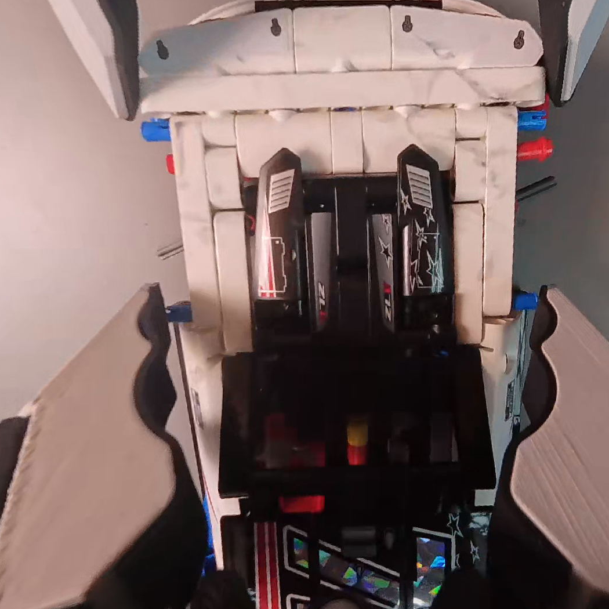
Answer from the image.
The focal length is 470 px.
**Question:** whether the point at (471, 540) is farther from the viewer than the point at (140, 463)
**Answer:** yes

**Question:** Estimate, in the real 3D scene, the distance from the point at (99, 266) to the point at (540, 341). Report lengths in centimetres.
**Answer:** approx. 15.3 centimetres

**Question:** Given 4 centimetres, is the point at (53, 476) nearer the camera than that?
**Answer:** no

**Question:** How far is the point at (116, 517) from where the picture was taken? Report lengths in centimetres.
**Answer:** approx. 7.0 centimetres

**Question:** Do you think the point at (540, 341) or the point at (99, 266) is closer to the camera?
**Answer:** the point at (540, 341)

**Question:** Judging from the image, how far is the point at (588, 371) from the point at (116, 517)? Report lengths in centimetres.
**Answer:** approx. 8.9 centimetres

